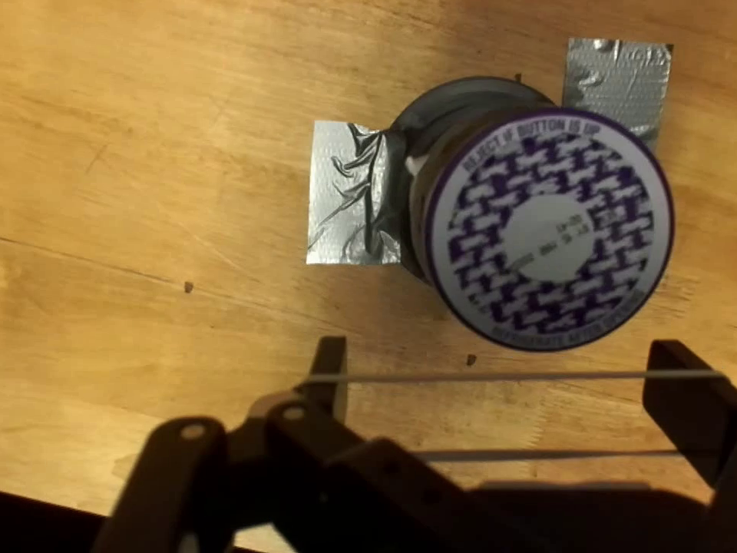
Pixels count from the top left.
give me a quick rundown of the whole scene A jar with a purple and white patterned lid stands on a round dark base on a wooden surface, seen from above. Pieces of silver tape are stuck down on either side of the base. Black gripper parts with thin bands stretched between them are at the bottom of the view.
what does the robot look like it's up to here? The open gripper is positioned near a lidded jar, possibly to grasp it or work on its lid.
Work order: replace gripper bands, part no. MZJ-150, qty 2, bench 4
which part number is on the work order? MZJ-150
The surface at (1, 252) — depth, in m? 0.290 metres
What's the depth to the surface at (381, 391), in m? 0.302 metres
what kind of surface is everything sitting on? It's a light brown wooden surface with visible grain and a few small dark marks.
